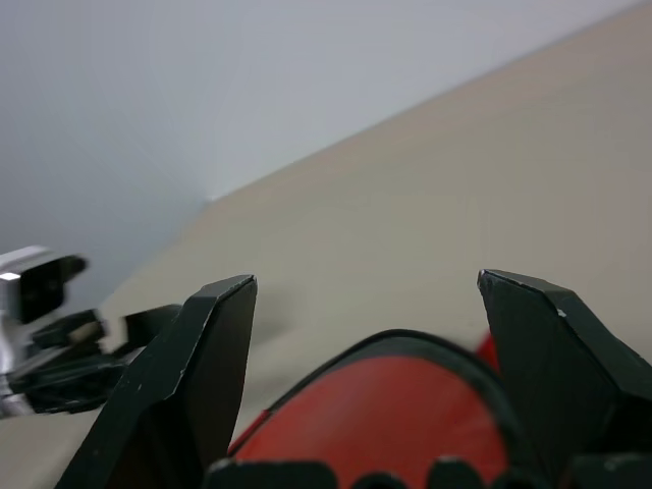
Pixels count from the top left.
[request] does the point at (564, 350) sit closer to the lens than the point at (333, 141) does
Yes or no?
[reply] yes
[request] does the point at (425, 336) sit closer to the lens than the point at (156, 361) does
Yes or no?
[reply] no
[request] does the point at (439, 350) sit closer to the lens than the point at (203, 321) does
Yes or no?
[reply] no
